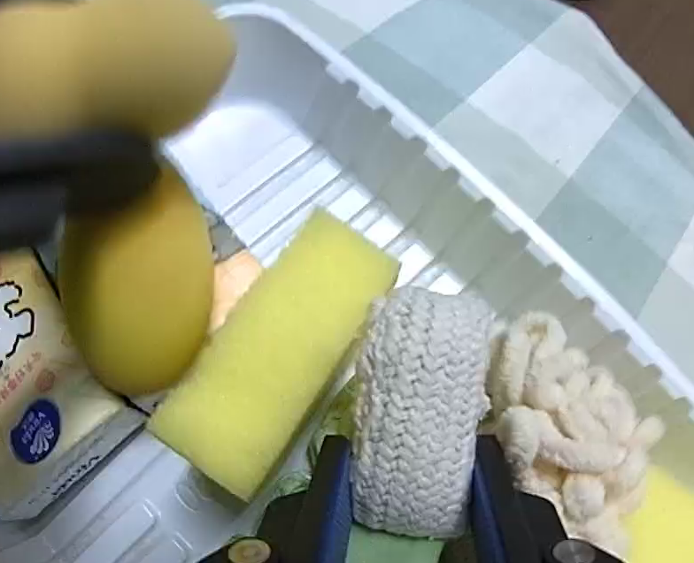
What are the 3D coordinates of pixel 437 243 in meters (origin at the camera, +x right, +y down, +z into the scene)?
(0.029, -0.012, 0.173)

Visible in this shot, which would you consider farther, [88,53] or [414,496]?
[414,496]

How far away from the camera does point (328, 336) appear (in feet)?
0.365

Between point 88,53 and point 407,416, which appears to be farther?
point 407,416

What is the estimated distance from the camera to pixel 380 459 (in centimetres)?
10.3

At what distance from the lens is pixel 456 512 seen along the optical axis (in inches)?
3.98

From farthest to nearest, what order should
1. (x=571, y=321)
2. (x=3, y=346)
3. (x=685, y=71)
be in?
(x=685, y=71)
(x=571, y=321)
(x=3, y=346)

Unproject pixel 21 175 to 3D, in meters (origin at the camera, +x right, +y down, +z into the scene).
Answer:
(-0.053, -0.018, 0.075)

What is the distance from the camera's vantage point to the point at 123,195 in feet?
0.326

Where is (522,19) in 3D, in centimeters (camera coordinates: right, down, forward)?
(8.0, -12.6, 22.6)

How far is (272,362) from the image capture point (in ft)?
0.354

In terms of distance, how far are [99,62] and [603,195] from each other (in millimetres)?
182

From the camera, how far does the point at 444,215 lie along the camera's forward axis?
167mm

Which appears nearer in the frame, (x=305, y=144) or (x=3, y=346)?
(x=3, y=346)

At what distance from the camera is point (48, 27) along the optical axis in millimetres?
78

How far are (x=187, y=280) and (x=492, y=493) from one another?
0.074 meters

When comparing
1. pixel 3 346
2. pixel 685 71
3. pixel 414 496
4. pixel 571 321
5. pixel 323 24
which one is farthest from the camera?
pixel 685 71

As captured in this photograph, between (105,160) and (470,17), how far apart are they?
0.195 meters

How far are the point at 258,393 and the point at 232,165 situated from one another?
10.3 centimetres

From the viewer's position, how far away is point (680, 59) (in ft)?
2.832

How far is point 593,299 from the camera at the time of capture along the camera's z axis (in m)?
0.145

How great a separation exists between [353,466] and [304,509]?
17mm

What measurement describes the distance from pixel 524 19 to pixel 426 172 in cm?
12.5
